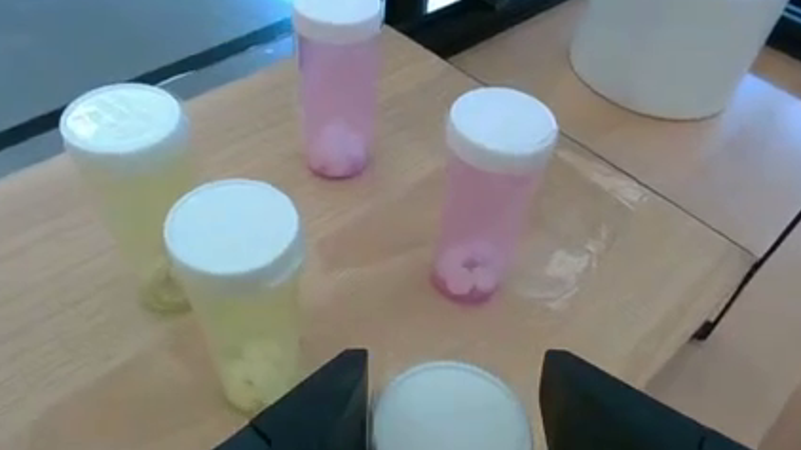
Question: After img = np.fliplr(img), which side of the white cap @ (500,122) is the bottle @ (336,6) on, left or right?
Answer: Right.

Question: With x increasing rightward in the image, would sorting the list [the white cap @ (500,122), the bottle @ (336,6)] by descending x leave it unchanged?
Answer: Yes.

